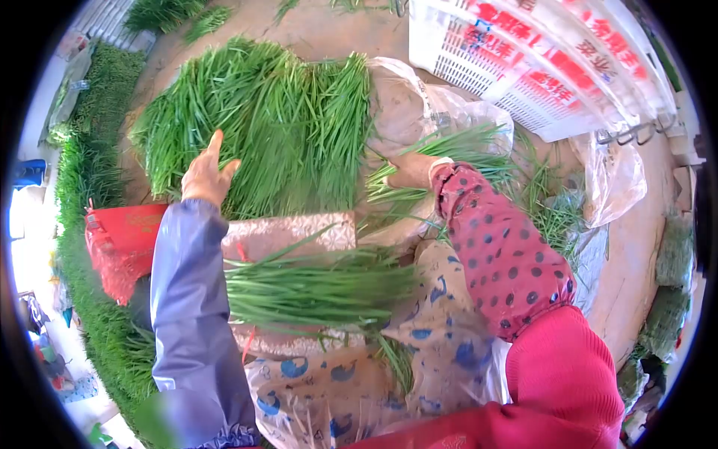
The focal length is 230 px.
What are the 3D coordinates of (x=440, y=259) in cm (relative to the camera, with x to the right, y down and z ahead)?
(16.7, 8.4, 46.2)

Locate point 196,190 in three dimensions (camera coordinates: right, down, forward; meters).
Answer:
(-0.231, -0.041, 0.261)

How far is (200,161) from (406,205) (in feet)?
1.739

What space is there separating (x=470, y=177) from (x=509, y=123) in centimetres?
44.8

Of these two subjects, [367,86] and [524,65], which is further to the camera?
[367,86]

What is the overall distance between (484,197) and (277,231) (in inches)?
14.56

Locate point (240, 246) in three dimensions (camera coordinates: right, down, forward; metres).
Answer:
(-0.259, 0.057, 0.441)

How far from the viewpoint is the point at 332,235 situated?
0.424 m

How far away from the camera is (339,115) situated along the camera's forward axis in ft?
1.939

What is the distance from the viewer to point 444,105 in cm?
59.3

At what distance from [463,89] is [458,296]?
2.101 feet

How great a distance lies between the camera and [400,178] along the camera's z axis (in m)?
0.411

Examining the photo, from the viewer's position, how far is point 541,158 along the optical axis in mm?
604

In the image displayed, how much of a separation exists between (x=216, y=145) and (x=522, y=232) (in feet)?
1.449

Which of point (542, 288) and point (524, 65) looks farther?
point (524, 65)

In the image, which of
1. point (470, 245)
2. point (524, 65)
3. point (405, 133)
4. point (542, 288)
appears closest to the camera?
point (542, 288)

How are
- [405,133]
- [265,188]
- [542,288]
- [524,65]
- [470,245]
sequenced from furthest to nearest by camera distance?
[405,133] → [265,188] → [524,65] → [470,245] → [542,288]

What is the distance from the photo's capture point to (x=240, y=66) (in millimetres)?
485

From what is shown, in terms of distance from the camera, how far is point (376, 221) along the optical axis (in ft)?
2.247

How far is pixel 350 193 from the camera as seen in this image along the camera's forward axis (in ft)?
2.102

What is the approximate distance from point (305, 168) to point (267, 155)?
114 millimetres

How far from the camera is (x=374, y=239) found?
606 millimetres

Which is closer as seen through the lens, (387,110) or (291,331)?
(291,331)
